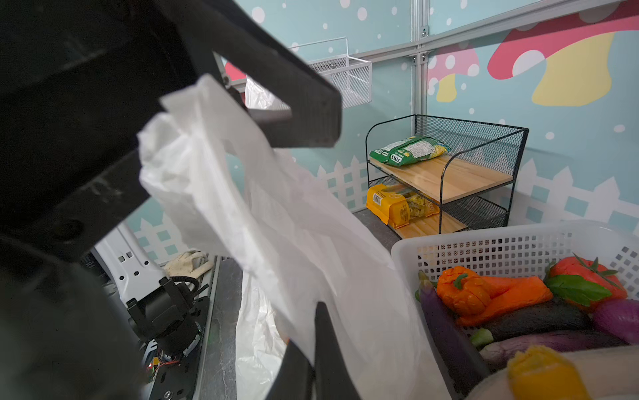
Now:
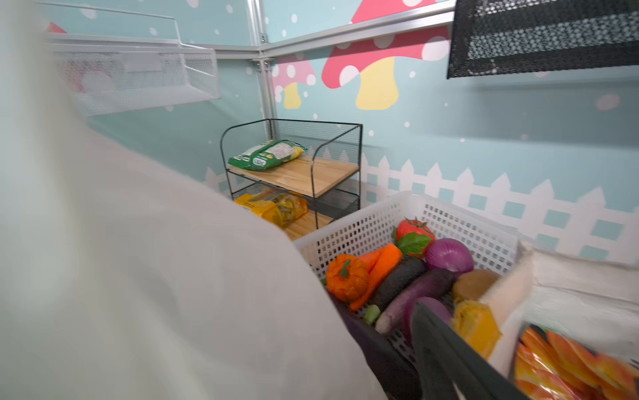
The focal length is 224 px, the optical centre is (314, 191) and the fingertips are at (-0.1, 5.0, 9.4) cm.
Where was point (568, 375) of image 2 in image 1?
out of view
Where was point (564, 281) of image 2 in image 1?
out of view
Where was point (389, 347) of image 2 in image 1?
[487, 373]
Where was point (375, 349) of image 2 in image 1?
[471, 367]
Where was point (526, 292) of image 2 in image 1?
out of view
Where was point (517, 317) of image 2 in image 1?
out of view
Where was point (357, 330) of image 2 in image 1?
[456, 343]
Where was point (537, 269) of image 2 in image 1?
out of view
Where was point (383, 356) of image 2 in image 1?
[476, 375]
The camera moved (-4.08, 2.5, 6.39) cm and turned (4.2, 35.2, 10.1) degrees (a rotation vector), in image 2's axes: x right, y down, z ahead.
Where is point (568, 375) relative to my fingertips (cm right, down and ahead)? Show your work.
In image 1: out of view, so can't triangulate
Estimated depth ~ 13.8 cm
Right of the camera ~ 15.7 cm
Down from the camera ~ 10.6 cm
Offset = (right, down, depth) - fingertips = (15.7, 10.6, 13.8) - (-0.1, 5.0, 9.4) = (15.8, 5.6, 4.4) cm
Between the fingers? no
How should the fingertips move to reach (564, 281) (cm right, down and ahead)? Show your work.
In image 1: out of view, so can't triangulate
Estimated depth ~ 15.5 cm
Right of the camera ~ 17.3 cm
Down from the camera ~ 5.9 cm
Offset = (right, down, depth) - fingertips = (17.3, 5.9, 15.5) - (-0.1, 5.0, 9.4) = (17.4, 0.9, 6.1) cm
Between the fingers? no
